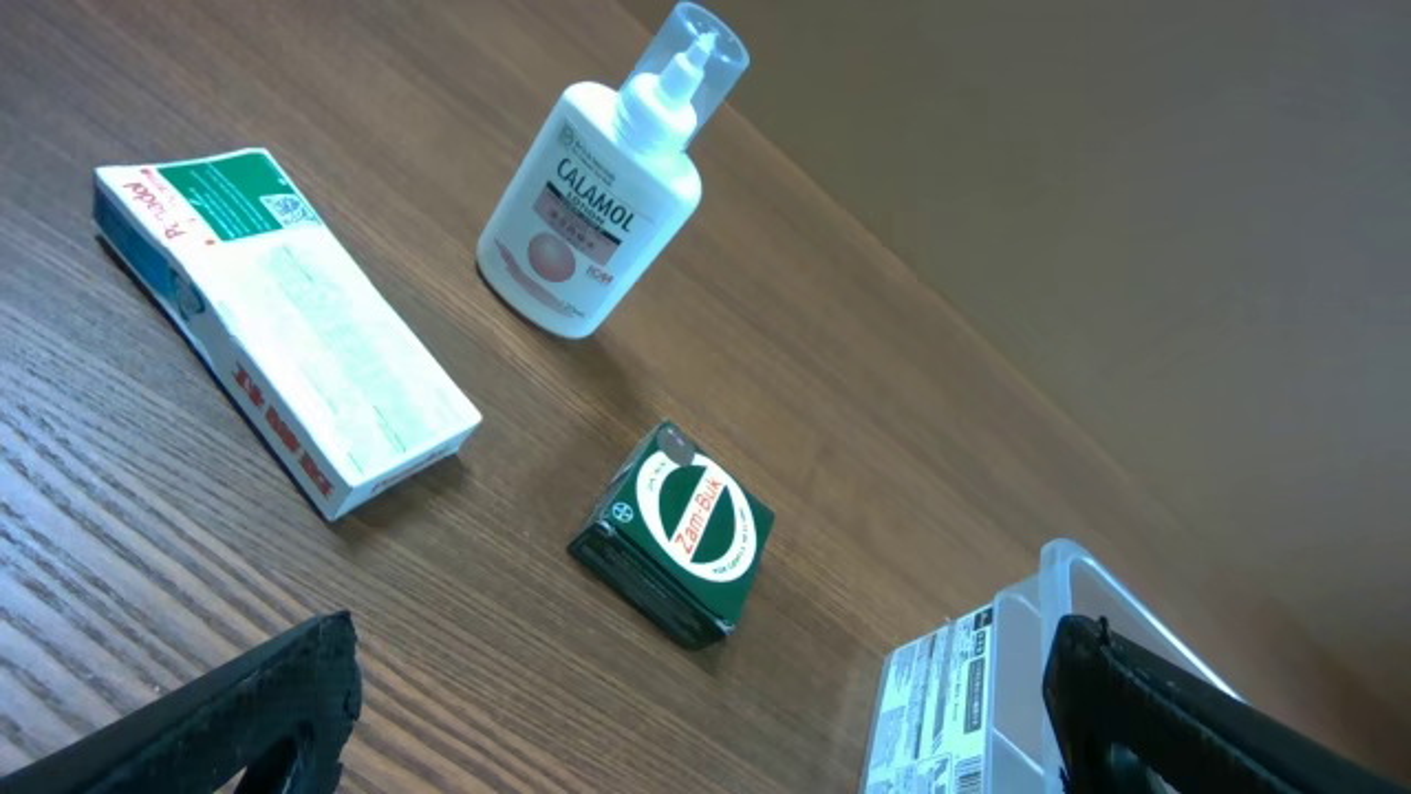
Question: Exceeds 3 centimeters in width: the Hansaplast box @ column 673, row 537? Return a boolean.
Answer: true

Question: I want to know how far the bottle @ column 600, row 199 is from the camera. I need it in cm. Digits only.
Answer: 26

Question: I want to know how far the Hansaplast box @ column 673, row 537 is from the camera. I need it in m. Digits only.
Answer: 0.25

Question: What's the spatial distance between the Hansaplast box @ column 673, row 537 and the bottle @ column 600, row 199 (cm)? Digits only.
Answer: 12

